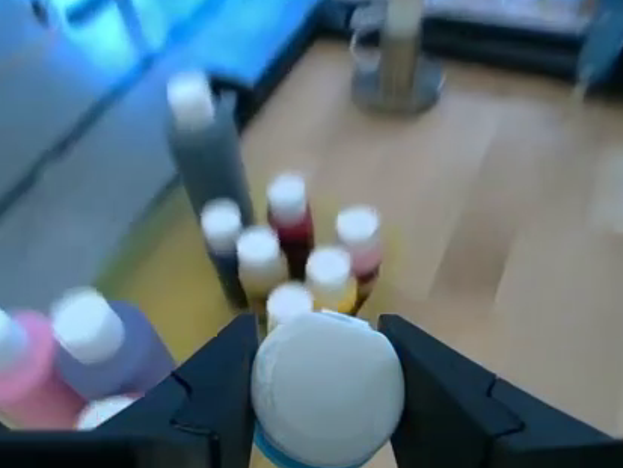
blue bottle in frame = True.
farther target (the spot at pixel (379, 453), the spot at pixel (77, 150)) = spot at pixel (77, 150)
